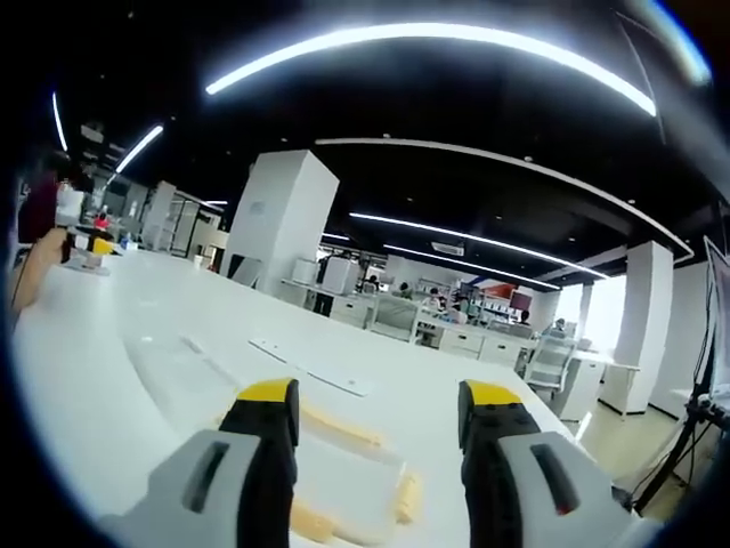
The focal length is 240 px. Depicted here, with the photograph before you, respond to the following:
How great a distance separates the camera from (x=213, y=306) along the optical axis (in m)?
0.641

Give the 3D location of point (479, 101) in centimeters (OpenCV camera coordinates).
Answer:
(101.1, -172.8, 172.3)

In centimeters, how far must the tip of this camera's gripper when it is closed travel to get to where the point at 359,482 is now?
16.3

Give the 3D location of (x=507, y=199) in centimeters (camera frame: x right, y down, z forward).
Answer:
(206.5, -124.4, 326.6)

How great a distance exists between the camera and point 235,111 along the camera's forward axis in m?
2.426

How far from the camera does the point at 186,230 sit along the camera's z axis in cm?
459.3

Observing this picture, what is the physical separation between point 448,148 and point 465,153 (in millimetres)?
305

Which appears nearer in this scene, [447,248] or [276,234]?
[276,234]

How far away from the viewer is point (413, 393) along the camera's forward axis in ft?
1.522

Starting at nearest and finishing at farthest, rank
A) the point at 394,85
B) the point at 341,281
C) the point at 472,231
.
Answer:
the point at 394,85 < the point at 341,281 < the point at 472,231

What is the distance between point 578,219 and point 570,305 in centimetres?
285.2

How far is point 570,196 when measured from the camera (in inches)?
97.79

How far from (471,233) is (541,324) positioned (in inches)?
116.04

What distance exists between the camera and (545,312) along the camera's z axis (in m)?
4.974

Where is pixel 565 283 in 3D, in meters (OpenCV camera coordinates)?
(4.863, 0.146, 4.811)

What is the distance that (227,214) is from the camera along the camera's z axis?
372.0 cm

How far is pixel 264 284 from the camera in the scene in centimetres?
303.4

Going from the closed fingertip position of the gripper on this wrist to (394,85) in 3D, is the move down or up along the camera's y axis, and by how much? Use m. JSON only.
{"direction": "up", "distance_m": 1.996}

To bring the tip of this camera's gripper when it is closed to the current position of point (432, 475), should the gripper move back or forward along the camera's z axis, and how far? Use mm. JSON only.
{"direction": "forward", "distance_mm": 77}

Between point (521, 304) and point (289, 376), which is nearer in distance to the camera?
point (289, 376)

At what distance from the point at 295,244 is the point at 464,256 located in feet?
12.138

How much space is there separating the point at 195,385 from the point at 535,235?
5201mm

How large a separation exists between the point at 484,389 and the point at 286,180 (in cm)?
375.0

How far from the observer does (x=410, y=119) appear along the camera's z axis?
7.605 feet

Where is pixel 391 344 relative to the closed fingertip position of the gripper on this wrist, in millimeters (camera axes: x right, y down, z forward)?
(48, 195, 760)

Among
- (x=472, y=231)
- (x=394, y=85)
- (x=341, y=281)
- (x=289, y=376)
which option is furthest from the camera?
(x=472, y=231)

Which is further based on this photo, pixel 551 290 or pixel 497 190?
pixel 551 290
